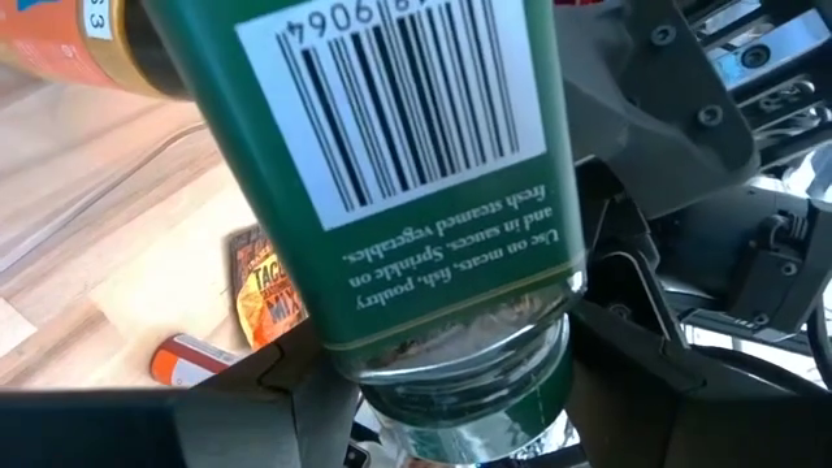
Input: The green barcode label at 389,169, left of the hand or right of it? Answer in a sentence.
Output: Aligning the TCP with the green barcode label at 389,169 requires a shift to the left.
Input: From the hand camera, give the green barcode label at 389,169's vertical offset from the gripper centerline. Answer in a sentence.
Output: In the end effector frame, the vertical misalignment between the approach axis and the green barcode label at 389,169 is 4.4 cm up.
